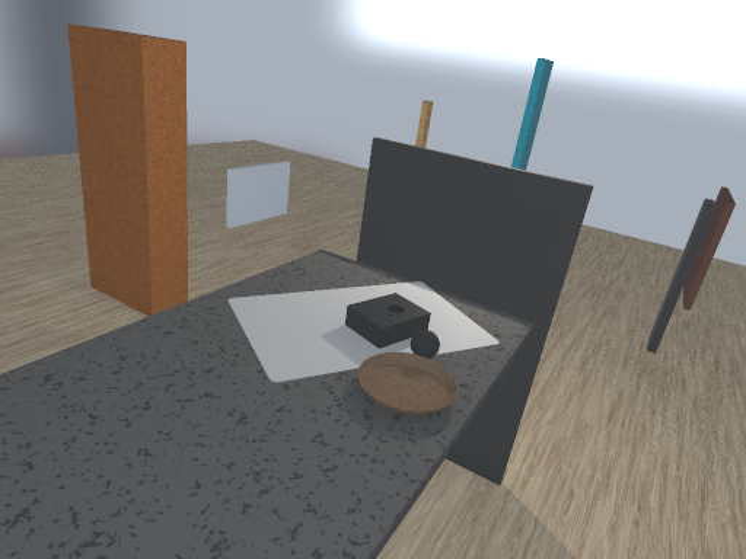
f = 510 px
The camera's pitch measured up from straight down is 67°.
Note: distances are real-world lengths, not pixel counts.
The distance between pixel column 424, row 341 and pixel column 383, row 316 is 11.2 centimetres.
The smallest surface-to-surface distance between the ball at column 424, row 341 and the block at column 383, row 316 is 3.6 centimetres.
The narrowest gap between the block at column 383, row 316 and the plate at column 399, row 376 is 4.8 centimetres.
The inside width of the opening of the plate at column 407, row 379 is 17.0 centimetres.
